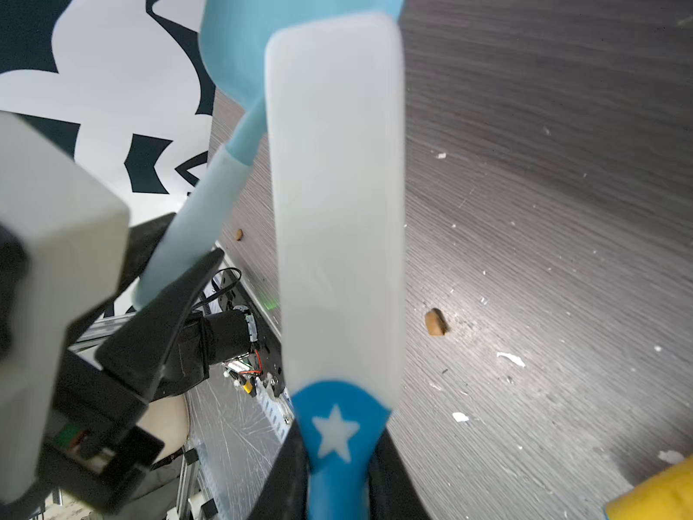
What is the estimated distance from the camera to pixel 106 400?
3.74 inches

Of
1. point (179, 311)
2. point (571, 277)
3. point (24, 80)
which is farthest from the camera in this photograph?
point (24, 80)

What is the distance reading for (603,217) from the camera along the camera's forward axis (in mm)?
149

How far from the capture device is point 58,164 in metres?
0.052

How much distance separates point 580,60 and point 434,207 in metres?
0.102

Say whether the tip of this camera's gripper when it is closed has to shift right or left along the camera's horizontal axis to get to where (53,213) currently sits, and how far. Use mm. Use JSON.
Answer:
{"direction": "left", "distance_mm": 44}

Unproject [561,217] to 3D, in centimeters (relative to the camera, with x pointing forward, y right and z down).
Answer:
(16.1, 11.7, -2.1)

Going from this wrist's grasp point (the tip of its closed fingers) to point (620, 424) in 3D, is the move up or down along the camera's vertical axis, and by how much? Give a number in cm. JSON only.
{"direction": "down", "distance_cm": 2.8}

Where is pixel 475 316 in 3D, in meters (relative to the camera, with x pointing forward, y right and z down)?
(0.199, 0.088, 0.036)

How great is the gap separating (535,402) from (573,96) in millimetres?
161

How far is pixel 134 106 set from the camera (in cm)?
44.1

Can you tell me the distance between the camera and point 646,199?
0.452 ft

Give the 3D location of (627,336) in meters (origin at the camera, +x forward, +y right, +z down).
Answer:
(0.147, 0.140, 0.035)

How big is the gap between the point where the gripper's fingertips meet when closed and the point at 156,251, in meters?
0.113

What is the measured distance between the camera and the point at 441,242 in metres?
0.211

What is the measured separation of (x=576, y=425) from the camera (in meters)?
0.165

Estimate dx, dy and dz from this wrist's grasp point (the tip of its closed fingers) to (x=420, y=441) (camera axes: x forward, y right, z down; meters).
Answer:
(0.144, 0.062, 0.088)

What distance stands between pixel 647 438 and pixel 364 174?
0.192m

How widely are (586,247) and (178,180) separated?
0.597m

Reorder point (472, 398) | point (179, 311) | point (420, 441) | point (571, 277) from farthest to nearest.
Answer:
1. point (420, 441)
2. point (472, 398)
3. point (571, 277)
4. point (179, 311)

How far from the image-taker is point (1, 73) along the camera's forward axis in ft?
1.142

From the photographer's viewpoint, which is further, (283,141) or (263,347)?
(263,347)

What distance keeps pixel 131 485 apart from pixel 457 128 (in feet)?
0.761

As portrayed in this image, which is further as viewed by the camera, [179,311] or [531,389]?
[531,389]

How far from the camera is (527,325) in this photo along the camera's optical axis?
0.178 m

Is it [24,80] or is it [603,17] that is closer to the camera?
[603,17]

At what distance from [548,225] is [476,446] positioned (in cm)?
14.9
